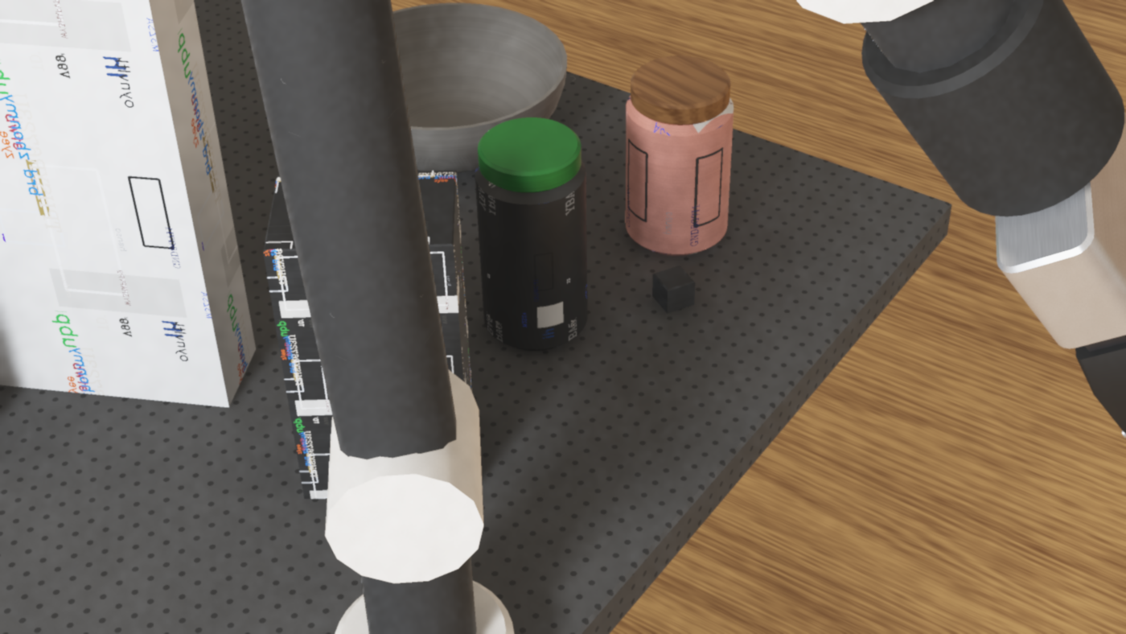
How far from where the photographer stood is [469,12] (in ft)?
4.089

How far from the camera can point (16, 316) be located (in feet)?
3.227

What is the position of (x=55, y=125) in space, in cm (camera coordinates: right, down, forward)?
(-26.9, -10.1, 88.9)

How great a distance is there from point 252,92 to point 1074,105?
0.812 meters

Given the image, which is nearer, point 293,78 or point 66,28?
point 293,78

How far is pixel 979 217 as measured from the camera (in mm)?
2689

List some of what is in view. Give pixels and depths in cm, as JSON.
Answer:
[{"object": "jar", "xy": [532, 232], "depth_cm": 97.4}]

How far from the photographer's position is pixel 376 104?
0.606 meters

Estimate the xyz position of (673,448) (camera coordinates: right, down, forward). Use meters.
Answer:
(0.064, 0.076, 0.970)

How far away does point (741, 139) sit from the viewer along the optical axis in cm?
121.7

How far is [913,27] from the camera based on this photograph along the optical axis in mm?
563

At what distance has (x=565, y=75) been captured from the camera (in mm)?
1171

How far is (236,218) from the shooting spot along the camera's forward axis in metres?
1.153

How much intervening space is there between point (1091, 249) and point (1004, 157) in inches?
1.84

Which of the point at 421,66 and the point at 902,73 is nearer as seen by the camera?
the point at 902,73

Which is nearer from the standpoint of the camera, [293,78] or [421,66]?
[293,78]

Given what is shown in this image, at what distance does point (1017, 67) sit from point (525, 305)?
480 mm

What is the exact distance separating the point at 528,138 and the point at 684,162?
0.410 feet
